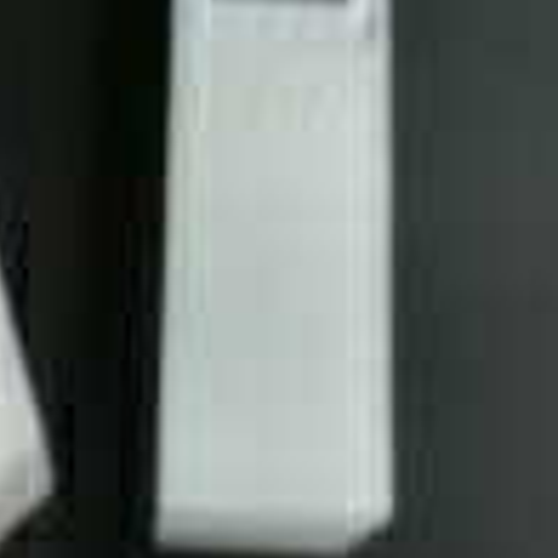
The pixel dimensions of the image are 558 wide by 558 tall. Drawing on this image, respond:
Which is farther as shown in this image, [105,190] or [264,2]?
[105,190]

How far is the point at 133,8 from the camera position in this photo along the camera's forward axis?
15.4 cm

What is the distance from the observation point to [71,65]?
15.1 cm

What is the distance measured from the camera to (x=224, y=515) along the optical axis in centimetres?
11.7

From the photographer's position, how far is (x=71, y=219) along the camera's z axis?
148 mm

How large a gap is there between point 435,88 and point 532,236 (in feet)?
0.073

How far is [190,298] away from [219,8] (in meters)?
0.024

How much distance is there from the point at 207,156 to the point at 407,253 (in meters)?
0.048

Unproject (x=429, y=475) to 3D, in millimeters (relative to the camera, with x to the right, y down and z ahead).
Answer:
(25, 18, 152)

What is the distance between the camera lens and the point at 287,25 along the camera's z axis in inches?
4.96

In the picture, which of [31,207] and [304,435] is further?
[31,207]

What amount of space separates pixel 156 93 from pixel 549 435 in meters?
0.074

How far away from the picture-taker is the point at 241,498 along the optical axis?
0.116 meters

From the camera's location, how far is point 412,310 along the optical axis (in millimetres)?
155

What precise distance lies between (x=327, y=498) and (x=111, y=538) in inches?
1.64

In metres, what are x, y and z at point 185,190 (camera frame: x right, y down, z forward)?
(-0.013, -0.007, 0.121)

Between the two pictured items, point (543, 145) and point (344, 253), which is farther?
point (543, 145)

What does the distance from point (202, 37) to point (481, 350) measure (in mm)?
61

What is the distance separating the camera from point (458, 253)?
0.519 ft

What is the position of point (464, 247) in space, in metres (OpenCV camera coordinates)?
(0.032, -0.003, 0.158)

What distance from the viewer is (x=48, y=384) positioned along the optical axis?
0.471ft
